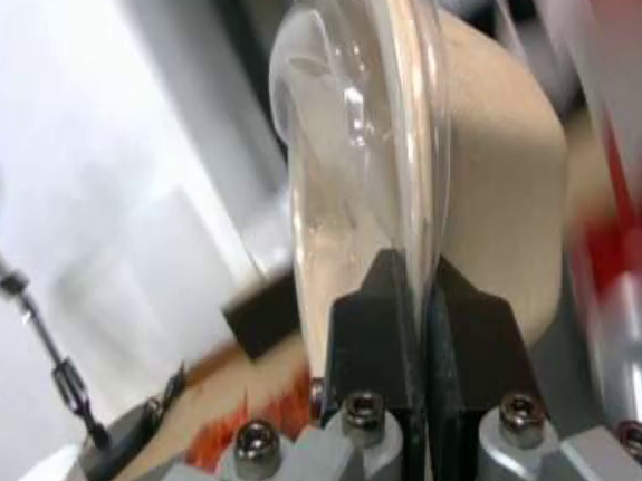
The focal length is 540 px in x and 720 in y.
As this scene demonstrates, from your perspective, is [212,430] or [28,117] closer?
[212,430]

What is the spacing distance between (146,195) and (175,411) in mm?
271

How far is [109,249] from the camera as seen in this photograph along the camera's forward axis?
966 mm

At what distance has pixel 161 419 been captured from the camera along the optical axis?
902 millimetres

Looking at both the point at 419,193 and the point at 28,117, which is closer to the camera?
the point at 419,193

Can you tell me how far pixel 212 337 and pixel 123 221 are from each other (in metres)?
0.210

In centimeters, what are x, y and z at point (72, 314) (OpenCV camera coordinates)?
(-45.2, 10.1, 102.1)

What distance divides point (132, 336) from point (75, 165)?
0.241 meters

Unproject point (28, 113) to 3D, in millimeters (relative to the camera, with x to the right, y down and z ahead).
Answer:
(-484, -158, 941)

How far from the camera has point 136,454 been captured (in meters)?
0.852

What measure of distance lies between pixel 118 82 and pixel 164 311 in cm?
29.1

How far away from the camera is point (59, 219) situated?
977 mm

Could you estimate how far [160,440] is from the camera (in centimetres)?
85.1

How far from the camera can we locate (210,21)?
991mm

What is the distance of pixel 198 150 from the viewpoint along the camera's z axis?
2.867 feet

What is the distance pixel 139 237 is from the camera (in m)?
0.927

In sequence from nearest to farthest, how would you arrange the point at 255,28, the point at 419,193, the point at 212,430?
the point at 419,193, the point at 212,430, the point at 255,28

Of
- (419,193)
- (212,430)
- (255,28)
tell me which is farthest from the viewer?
(255,28)

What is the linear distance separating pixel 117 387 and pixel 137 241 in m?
0.241

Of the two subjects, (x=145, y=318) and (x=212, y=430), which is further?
(x=145, y=318)

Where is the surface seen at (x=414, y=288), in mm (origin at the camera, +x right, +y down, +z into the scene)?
(23, 9, 130)

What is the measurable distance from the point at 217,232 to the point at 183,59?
0.713ft

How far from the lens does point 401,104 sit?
13.1cm
